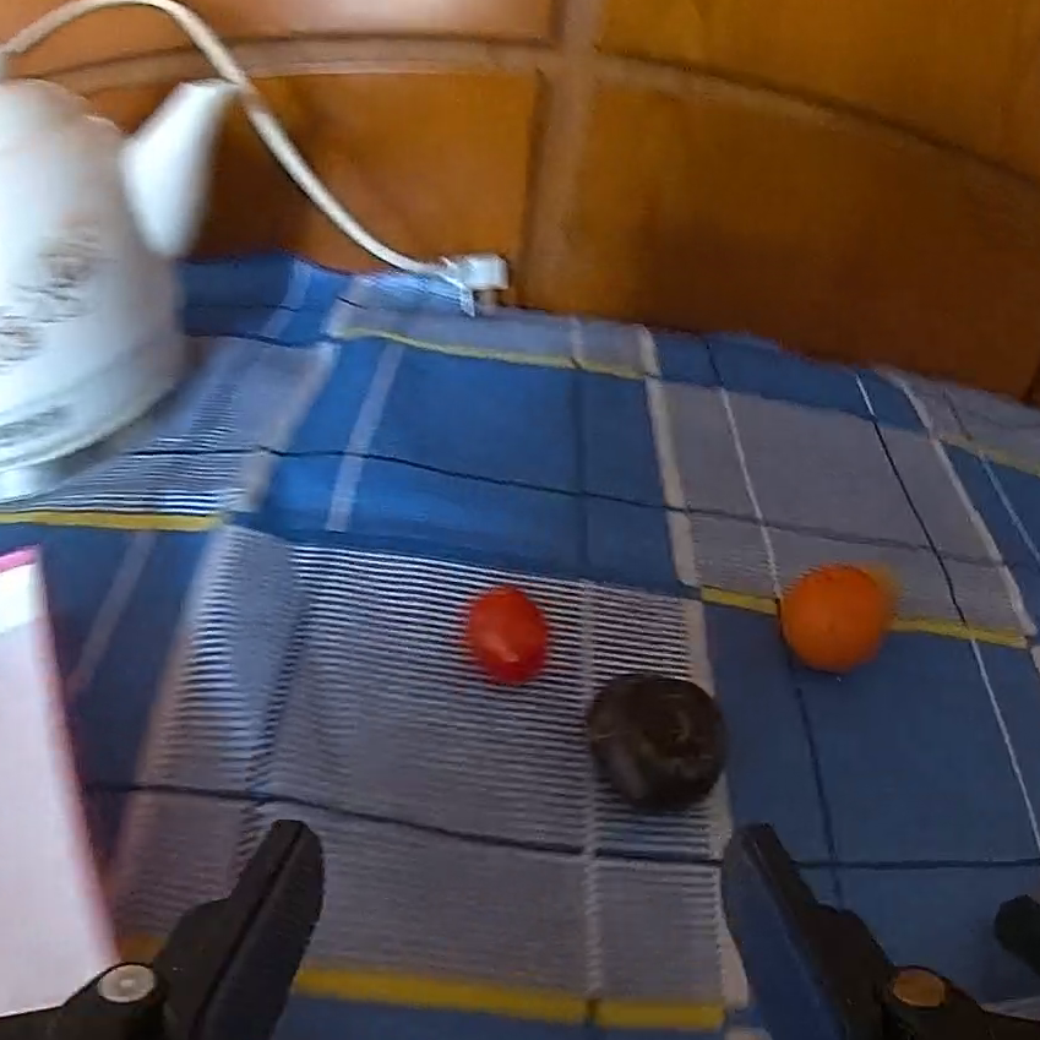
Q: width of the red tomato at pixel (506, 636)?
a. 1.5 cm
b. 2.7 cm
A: b. 2.7 cm
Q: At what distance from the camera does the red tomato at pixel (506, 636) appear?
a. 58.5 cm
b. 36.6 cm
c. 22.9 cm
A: c. 22.9 cm
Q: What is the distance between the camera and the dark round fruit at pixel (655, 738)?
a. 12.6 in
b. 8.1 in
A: b. 8.1 in
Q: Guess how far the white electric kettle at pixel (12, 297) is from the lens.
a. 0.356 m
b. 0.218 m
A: b. 0.218 m
